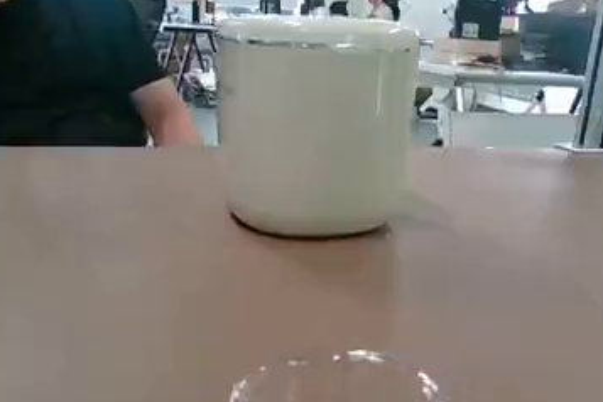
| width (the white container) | 12.7 centimeters |
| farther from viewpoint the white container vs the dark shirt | the dark shirt |
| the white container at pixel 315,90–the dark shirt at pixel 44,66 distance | 88.3 centimeters |
